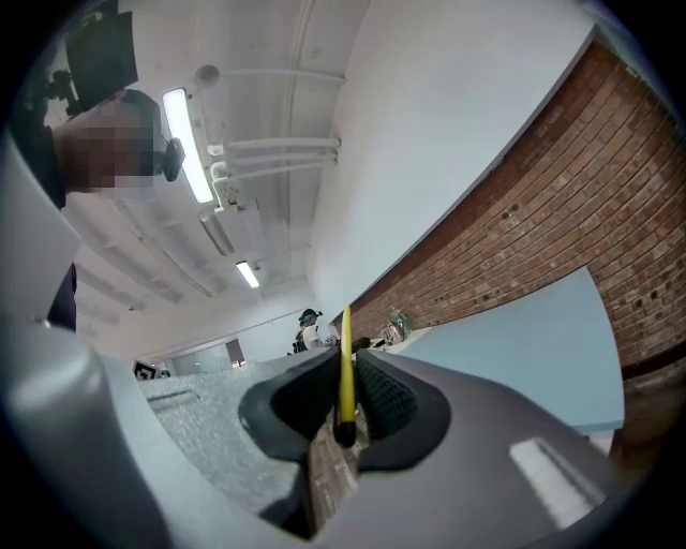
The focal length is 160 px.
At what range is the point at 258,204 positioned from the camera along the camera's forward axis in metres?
2.205

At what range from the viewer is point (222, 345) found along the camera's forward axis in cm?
378.7

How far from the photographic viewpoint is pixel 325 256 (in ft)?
9.426

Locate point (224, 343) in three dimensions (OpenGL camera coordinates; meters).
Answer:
(-3.484, -2.063, -3.778)

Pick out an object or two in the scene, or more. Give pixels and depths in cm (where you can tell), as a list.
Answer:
- brick wall (556, 213)
- knife (346, 365): 10.3 cm

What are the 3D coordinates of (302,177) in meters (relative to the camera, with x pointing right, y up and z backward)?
(-0.610, 1.287, -2.025)

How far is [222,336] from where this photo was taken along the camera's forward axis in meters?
3.661

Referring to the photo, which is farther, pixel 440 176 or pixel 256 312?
pixel 256 312

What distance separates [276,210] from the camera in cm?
244.5

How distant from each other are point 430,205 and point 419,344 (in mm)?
969

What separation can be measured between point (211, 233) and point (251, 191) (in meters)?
0.787

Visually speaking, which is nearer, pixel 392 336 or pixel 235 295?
pixel 392 336

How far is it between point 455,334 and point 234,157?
7.553 ft

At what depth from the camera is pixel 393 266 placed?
1.584m

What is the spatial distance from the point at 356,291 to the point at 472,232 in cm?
157.3

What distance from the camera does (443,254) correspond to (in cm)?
107.2

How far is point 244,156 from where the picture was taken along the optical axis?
1258mm

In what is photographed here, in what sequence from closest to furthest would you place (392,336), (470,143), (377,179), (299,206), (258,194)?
(470,143), (377,179), (392,336), (258,194), (299,206)
